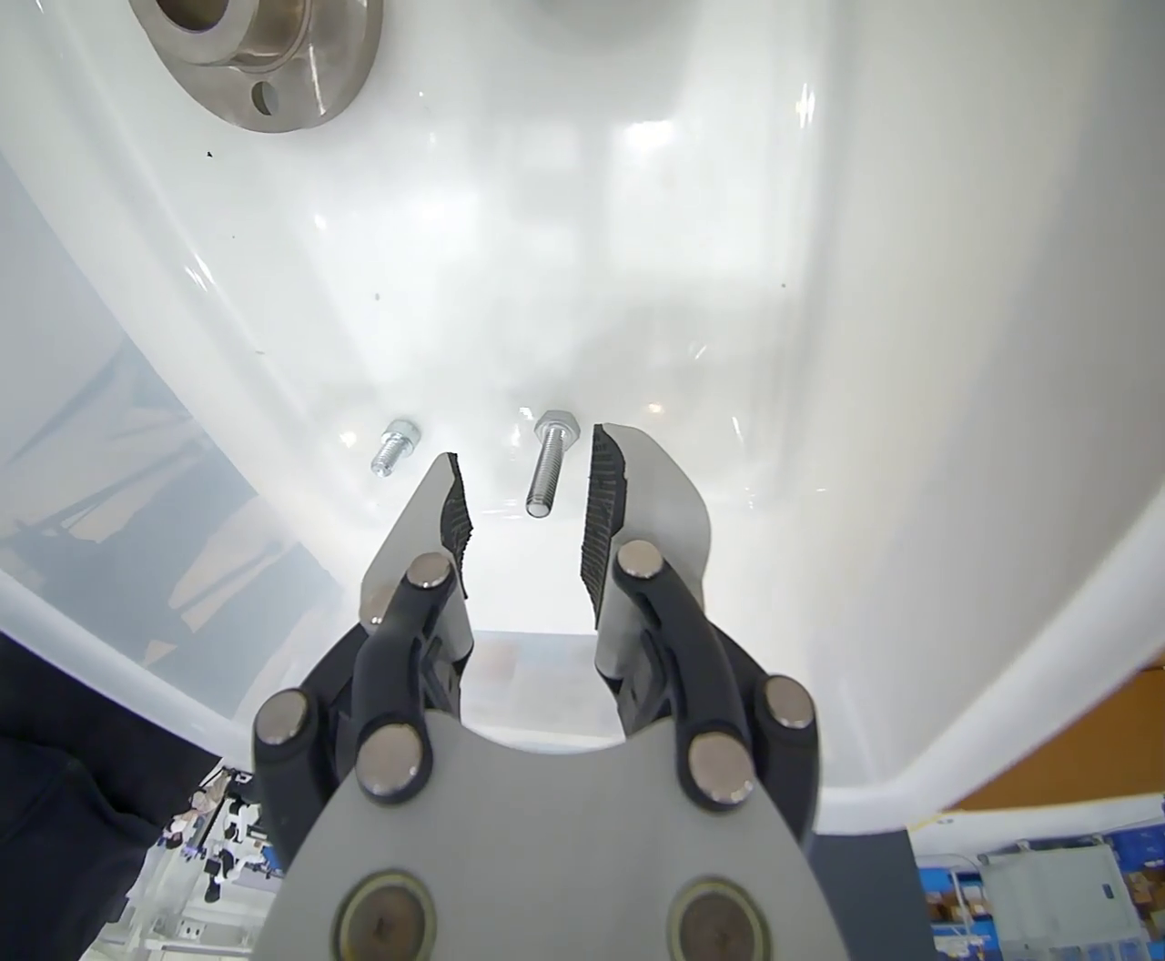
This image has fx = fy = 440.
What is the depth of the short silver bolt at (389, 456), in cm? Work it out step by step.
Physical size ≈ 2.3 cm
Endpoints: (378, 476), (410, 422)
Size in the image = √((410 - 378)² + (476 - 422)²) = 63 px
Distance from the camera = focal length · physical size / size in the image = 440 · 2.3 / 63 = 16.1 cm
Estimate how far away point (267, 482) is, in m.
0.19
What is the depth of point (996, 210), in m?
0.09
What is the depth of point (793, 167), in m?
0.10
